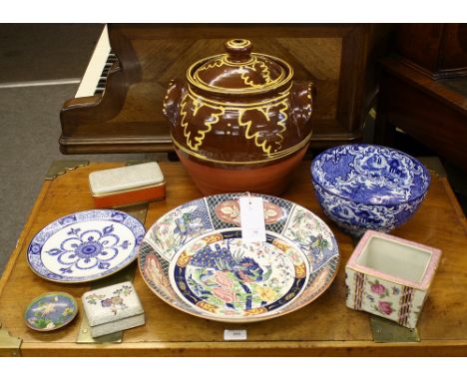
Prompt: How far is the blue and white plate near [85, 245] from where the picture was taken?
1) 1.1 meters
2) 1.9 meters
3) 0.6 meters
Response: 2)

Prompt: What depth would a depth sensor at the camera report for the ceramic lid with finial?
1) 3.3 meters
2) 1.9 meters
Response: 2)

Prompt: What's the distance to the large brown glazed lidded pot from the camera position?
1) 3.7 meters
2) 1.8 meters
3) 7.4 meters
Response: 2)

Prompt: At what distance from the camera does the blue and white porcelain bowl appear?
1) 1.1 meters
2) 3.6 meters
3) 2.0 meters
4) 6.6 meters
Response: 3)

